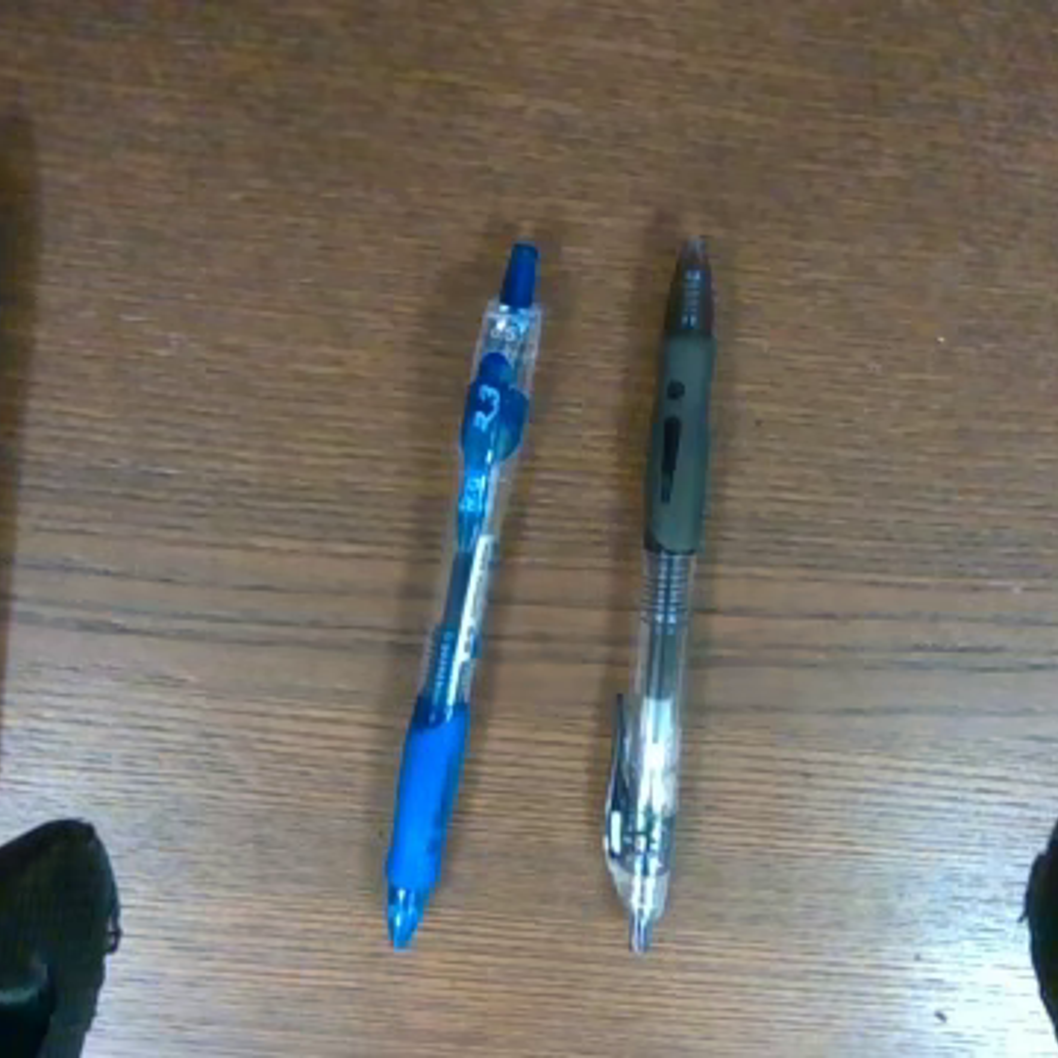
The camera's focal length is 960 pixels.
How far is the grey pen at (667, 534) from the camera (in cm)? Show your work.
Real size ≈ 14.7 cm
Endpoints: (628, 944), (696, 242)
Size in pixels = √((696 − 628)² + (944 − 242)²) = 705 px
Distance = focal length × real size / size in pixels = 960 × 14.7 / 705 = 20.0 cm
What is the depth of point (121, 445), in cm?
18.3
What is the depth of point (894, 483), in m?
0.189
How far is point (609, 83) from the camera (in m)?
0.172
